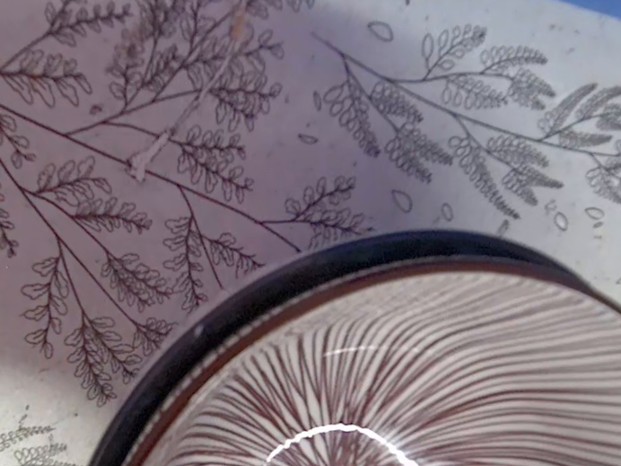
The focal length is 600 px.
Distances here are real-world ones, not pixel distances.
So how far is the spot at (125, 295) from the spot at (546, 133)?
=> 11.4 centimetres.
which is nearer, the spot at (551, 19) or the spot at (326, 0)
=> The spot at (326, 0).
Is the camera more than 30 centimetres away from the spot at (55, 227)? Write 1 for yes and 0 for no.
=> 0
Need to know the nearer one: the spot at (241, 237) or the spot at (555, 100).
=> The spot at (241, 237).
For the spot at (546, 133) and the spot at (125, 295), whose distance to the camera is larger?
=> The spot at (546, 133).
Can you estimate how far the spot at (551, 19) is from the spot at (326, 0)?
=> 5.8 centimetres.
